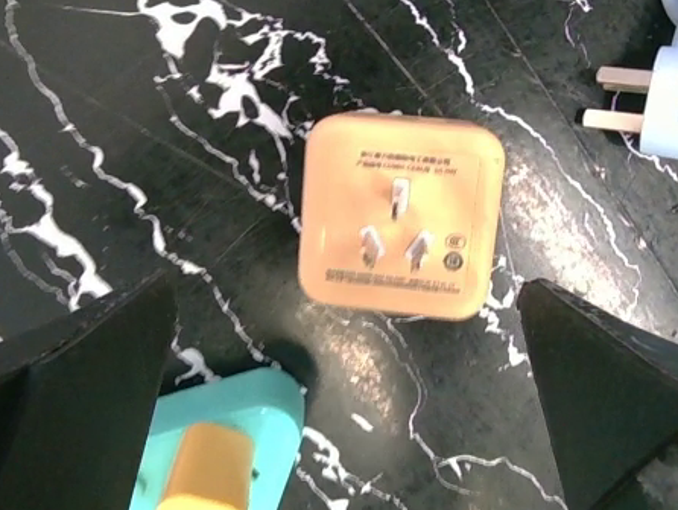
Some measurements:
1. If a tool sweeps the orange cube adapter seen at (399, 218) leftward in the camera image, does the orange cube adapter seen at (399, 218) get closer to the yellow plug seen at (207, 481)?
Yes.
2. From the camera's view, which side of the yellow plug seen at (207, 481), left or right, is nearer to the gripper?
Right.
